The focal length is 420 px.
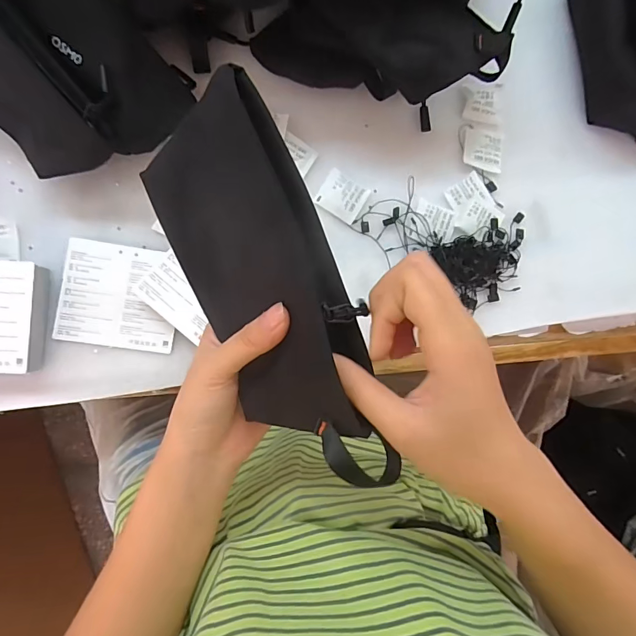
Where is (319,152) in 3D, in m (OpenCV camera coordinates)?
(0.002, -0.156, 0.391)

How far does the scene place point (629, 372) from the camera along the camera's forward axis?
57.2 cm

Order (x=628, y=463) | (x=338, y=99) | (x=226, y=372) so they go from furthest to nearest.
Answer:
1. (x=628, y=463)
2. (x=338, y=99)
3. (x=226, y=372)

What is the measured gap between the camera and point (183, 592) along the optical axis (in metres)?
0.262

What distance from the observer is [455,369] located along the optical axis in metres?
0.187

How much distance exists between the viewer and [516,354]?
0.403m

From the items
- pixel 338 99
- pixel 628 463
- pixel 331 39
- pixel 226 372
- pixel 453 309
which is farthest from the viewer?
pixel 628 463

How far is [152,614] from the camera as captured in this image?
25.6 centimetres

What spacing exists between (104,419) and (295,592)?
0.307 m

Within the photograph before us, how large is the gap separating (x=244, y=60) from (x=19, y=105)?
191 mm

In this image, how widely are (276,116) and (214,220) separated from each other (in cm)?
20.7

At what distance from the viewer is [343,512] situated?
0.299 m

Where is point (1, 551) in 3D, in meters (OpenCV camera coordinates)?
(-0.725, 0.534, 0.951)

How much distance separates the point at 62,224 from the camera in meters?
0.372

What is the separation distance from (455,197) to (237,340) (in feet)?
0.917

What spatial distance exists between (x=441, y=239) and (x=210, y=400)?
0.268m

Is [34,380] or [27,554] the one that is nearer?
[34,380]

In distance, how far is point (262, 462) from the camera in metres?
0.349

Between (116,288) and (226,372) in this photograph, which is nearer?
(226,372)

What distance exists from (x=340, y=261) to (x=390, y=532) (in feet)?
0.763

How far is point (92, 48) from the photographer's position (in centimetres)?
32.7

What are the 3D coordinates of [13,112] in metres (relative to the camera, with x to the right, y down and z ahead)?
(-0.237, -0.161, 0.324)

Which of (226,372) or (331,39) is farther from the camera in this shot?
(331,39)
